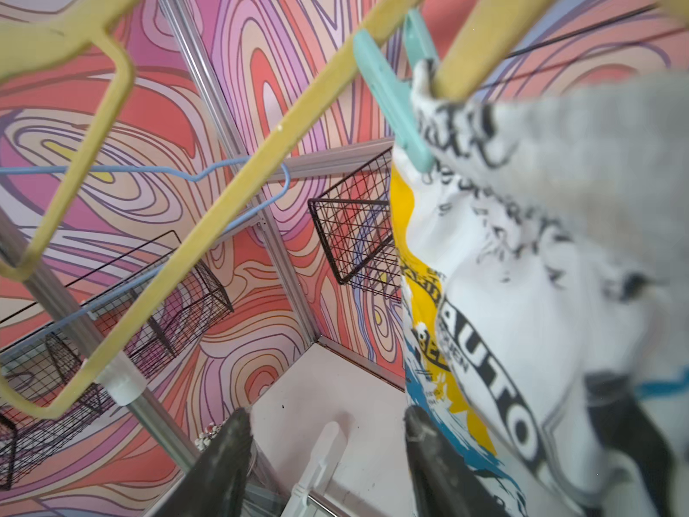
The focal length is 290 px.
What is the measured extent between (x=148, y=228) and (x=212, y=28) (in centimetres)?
37.0

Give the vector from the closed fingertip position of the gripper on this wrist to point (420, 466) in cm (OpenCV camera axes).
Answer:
(2.7, 0.4, -1.3)

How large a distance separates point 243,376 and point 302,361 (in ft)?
0.497

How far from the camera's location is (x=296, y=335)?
82.1cm

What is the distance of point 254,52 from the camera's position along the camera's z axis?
485 mm

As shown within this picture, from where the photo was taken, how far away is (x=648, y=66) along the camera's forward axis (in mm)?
230

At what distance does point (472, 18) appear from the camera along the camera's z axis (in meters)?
0.074

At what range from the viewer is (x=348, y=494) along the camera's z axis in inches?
18.75

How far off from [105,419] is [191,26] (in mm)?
727

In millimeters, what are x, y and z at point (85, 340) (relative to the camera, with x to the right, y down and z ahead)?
(-230, 67, 241)

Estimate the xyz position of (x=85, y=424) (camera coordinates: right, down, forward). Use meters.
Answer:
(-0.480, 0.287, 0.503)

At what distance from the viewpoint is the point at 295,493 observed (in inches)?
18.06

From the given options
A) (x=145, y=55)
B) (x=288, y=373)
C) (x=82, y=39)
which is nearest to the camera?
(x=82, y=39)

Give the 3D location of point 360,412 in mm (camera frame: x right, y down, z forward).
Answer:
(30, 294, 596)

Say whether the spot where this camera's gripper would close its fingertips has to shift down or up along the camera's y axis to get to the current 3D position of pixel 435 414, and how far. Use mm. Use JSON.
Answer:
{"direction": "down", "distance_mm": 26}

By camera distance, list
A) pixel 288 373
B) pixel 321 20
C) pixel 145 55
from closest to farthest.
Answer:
pixel 321 20 → pixel 145 55 → pixel 288 373

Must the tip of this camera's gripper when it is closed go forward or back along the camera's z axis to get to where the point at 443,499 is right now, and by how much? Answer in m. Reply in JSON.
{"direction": "back", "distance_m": 0.026}

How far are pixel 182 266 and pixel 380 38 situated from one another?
0.512ft

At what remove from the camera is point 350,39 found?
12.7 cm

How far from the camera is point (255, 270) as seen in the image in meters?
0.713

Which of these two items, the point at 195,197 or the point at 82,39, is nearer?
the point at 82,39

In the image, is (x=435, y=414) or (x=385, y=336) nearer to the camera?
(x=435, y=414)

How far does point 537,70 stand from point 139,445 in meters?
0.850

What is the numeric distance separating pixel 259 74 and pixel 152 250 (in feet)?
1.228

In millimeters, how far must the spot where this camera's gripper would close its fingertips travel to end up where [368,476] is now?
495

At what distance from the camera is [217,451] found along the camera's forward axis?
70 mm
